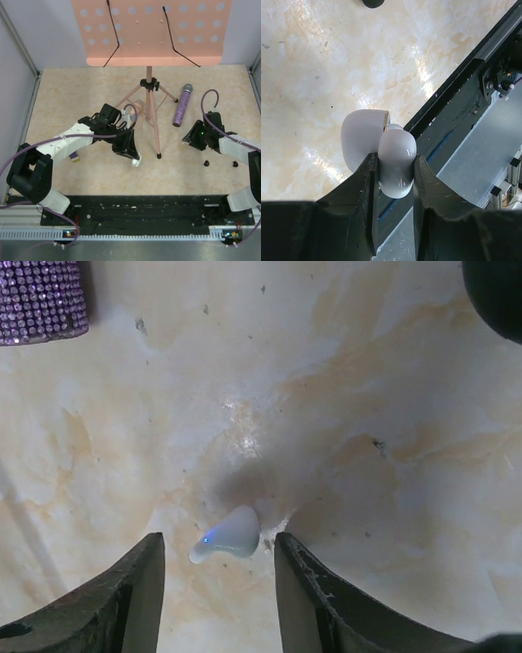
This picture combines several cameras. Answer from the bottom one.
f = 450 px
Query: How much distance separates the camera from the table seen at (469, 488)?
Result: Approximately 12.0cm.
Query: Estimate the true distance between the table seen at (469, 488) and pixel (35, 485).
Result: Approximately 17.9cm.
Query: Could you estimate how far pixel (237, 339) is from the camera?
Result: Approximately 13.4cm.
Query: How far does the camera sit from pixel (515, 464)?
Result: Approximately 11.4cm.
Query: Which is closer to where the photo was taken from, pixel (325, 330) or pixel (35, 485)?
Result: Pixel (325, 330).
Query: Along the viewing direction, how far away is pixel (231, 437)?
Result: Approximately 14.6cm.
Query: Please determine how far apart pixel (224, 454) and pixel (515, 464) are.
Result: Approximately 8.3cm.
